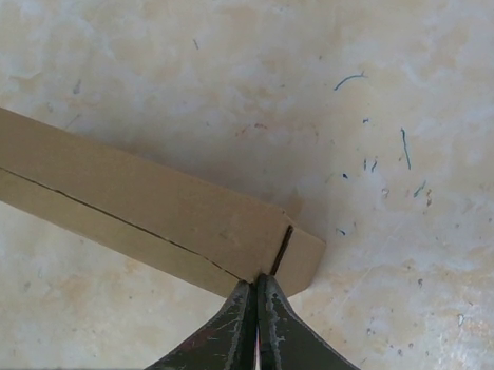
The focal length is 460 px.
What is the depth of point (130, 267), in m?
0.305
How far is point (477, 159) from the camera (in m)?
0.262
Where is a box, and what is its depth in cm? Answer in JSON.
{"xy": [203, 232], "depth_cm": 15.0}
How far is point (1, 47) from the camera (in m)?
0.334
